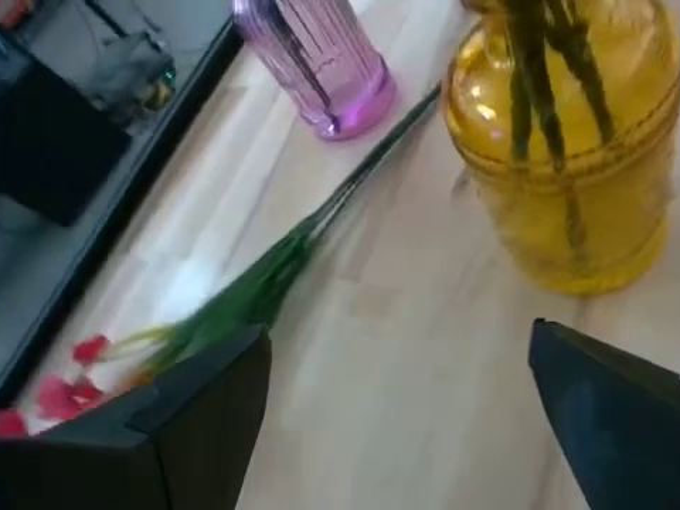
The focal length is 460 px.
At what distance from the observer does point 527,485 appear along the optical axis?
15.7 centimetres

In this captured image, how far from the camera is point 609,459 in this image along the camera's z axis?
0.247ft

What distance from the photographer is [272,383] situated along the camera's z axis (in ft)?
0.77

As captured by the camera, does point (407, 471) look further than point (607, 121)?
Yes

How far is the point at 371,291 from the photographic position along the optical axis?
0.23 meters

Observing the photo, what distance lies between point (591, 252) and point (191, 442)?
0.14 meters

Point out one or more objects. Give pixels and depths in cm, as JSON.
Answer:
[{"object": "long thin green stem", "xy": [230, 306], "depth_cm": 25.2}]

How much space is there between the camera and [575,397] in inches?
3.33

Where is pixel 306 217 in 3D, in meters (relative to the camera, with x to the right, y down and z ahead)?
(-0.019, -0.022, 0.269)

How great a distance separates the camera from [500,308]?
193 mm

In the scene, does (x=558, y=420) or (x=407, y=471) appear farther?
(x=407, y=471)

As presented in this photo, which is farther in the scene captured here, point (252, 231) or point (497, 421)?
point (252, 231)

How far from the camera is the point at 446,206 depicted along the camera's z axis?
233 millimetres

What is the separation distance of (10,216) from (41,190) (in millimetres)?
512

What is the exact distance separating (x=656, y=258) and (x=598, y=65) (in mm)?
97

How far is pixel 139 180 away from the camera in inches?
15.54

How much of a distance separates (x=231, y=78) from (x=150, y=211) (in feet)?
0.47

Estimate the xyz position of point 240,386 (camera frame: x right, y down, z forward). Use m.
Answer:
(-0.018, 0.024, 0.086)
